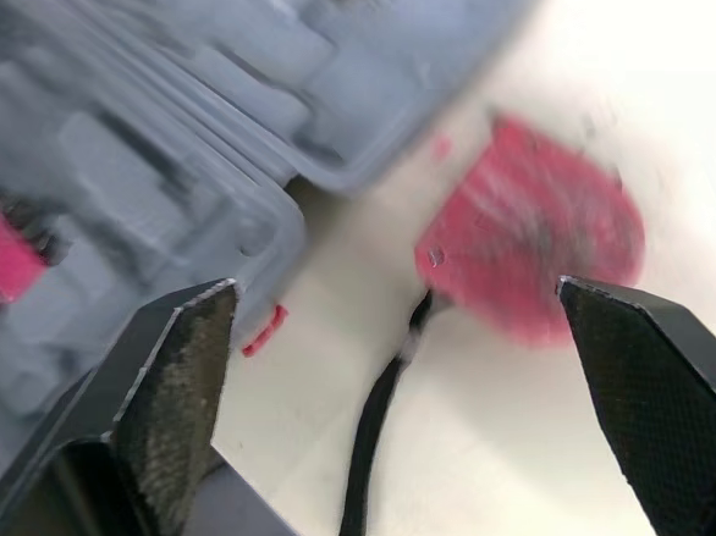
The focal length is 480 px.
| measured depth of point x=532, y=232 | 14 cm. |
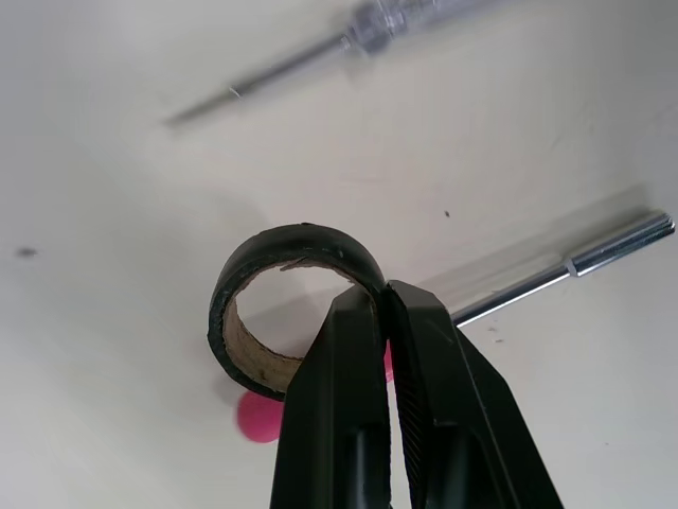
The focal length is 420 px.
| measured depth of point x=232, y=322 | 9 cm. |
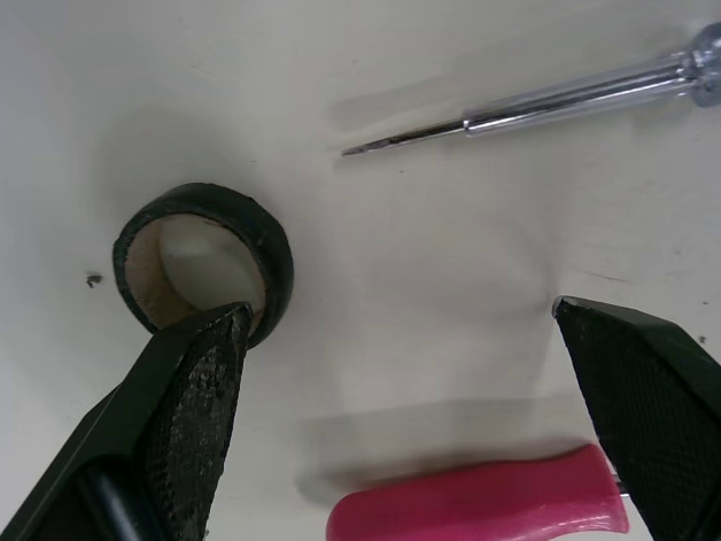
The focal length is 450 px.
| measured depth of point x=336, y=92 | 9 cm. |
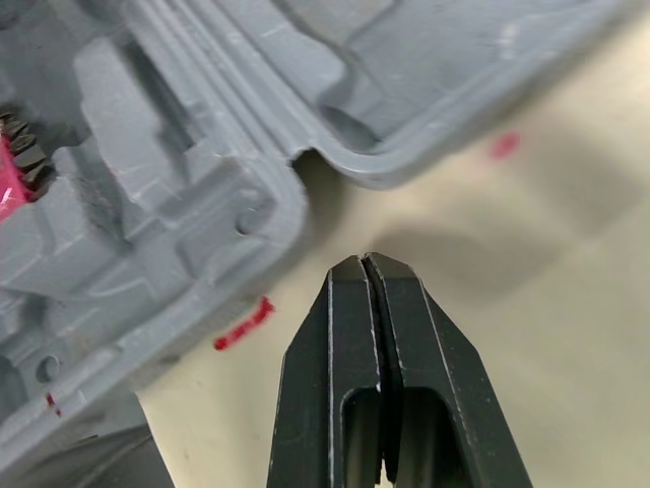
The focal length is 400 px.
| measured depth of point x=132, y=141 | 11 cm. |
